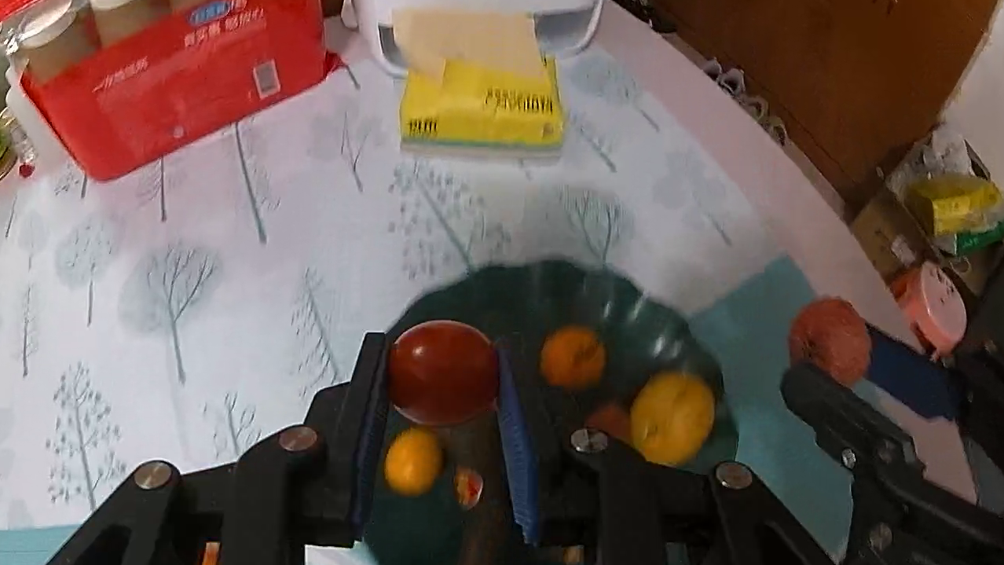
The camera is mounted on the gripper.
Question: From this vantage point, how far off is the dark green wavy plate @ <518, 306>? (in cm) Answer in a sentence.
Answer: The camera is separated from the dark green wavy plate @ <518, 306> by 30.9 cm.

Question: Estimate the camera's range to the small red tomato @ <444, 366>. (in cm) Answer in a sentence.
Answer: In this image, the depth of the small red tomato @ <444, 366> is roughly 10.5 cm.

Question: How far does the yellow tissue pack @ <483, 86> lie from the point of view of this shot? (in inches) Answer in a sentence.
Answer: Measured from the camera, the yellow tissue pack @ <483, 86> is 14.6 in away.

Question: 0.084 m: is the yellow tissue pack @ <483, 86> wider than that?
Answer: yes

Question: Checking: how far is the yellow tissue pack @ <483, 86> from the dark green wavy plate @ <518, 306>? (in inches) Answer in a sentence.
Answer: The actual distance between the yellow tissue pack @ <483, 86> and the dark green wavy plate @ <518, 306> is close to 6.9 in.

